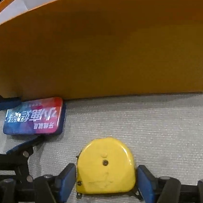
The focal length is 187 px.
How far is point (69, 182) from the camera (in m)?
0.112
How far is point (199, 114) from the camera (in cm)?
17.0
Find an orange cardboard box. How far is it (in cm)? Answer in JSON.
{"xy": [110, 46], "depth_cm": 13.7}
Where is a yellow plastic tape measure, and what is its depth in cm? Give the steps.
Pixel: (107, 169)
Opposite edges: (105, 137), (106, 194)
Apparent size = sqrt((106 - 105)**2 + (194 - 137)**2) = 57 px
Real size ~ 4.3 cm
Distance from the camera = focal length * real size / apparent size = 187 * 4.3 / 57 = 14.1 cm
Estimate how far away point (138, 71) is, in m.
0.161
